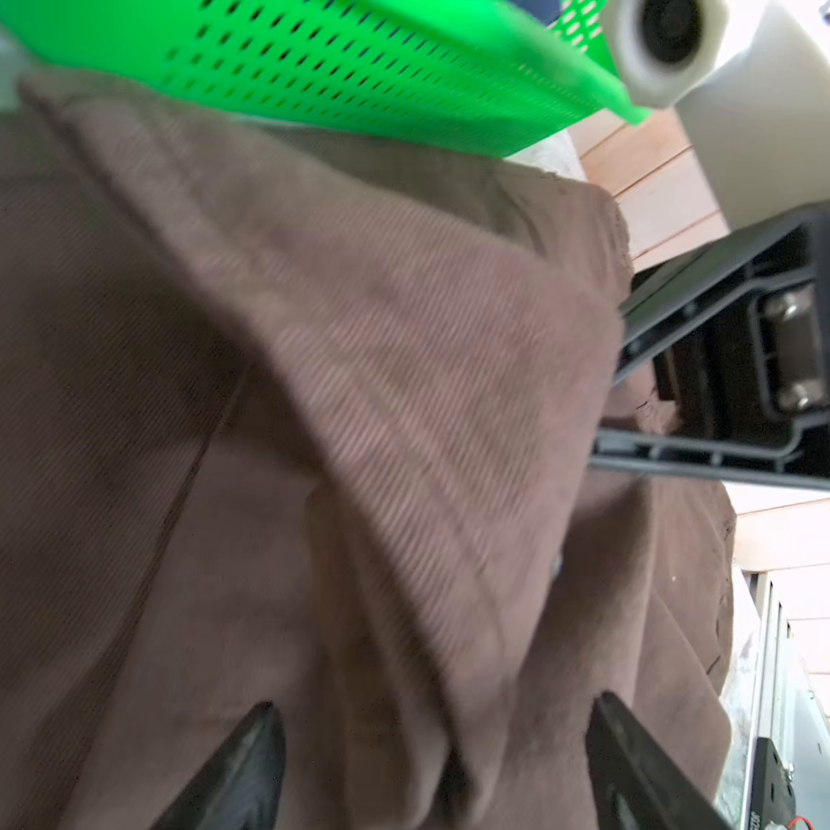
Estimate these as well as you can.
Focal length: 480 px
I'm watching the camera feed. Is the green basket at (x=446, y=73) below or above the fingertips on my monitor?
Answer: above
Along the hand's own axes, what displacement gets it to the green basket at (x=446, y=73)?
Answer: 8 mm right, then 126 mm up, then 179 mm forward
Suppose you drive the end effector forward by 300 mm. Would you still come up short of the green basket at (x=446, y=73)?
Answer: nope
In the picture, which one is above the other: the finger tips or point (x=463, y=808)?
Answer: the finger tips
